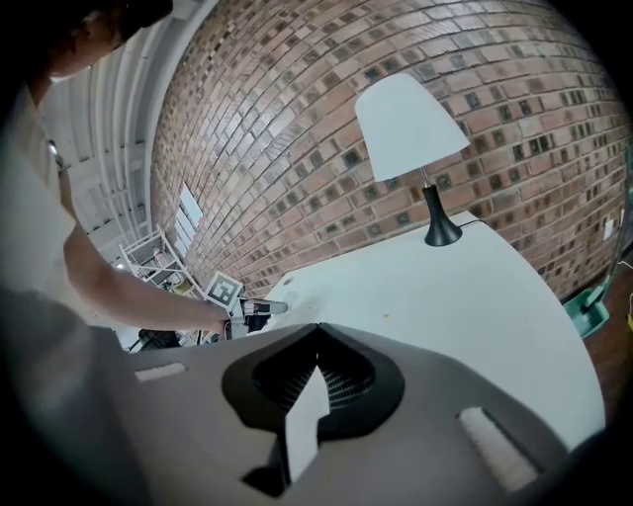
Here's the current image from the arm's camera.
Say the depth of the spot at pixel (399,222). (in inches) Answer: 17.6 in.
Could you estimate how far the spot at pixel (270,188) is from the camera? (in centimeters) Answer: 56.9 cm from the camera.
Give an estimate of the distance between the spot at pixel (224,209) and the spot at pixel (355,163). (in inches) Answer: Around 28.7 in.
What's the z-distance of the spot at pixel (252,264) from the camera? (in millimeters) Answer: 890 mm or so.
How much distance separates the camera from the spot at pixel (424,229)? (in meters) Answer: 0.396 m or so.
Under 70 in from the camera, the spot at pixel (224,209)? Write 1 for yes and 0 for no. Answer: 1
